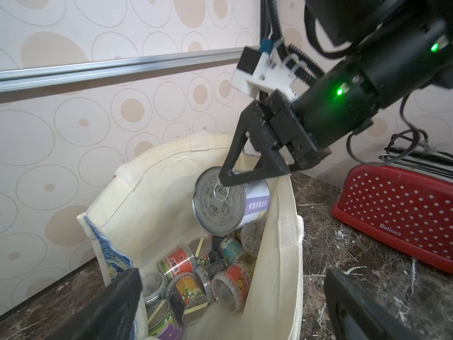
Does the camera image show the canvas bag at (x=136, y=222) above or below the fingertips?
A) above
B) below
A
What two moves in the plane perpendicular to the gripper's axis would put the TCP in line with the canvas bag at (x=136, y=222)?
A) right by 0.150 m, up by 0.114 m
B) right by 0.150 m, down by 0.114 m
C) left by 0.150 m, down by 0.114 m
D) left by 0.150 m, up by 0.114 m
C
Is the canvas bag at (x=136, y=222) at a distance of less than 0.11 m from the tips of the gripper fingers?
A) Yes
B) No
B
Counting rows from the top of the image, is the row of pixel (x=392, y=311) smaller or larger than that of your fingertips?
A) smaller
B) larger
B
